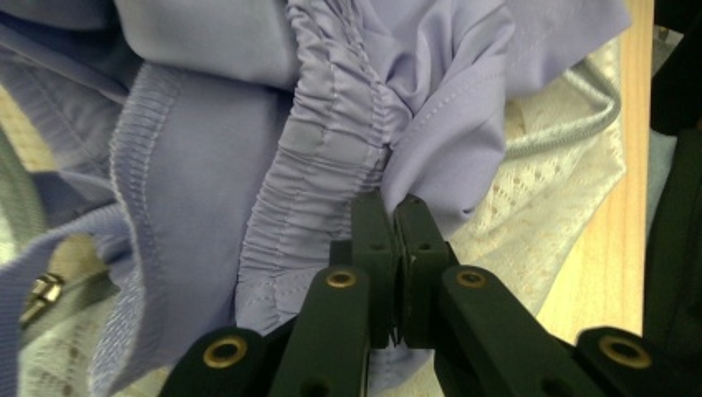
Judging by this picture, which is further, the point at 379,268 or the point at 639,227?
the point at 639,227

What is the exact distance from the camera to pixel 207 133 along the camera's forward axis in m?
0.092

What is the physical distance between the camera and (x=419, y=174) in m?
0.102

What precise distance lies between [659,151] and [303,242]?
0.243 metres

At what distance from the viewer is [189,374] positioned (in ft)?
0.167

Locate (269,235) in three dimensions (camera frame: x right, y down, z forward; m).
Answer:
(-0.023, 0.010, 0.099)

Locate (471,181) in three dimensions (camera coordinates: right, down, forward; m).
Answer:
(0.035, -0.005, 0.105)

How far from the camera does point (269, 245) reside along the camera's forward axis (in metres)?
0.100

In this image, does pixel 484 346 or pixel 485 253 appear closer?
pixel 484 346

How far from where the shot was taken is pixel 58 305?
0.111 m

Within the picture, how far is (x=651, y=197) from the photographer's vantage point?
0.196 meters

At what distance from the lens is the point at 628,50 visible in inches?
7.25

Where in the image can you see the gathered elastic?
[331,141]

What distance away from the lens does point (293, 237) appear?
0.327 ft

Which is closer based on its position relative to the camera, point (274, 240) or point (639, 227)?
point (274, 240)

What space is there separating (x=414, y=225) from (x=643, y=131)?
0.476 ft

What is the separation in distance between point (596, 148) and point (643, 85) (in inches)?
2.11
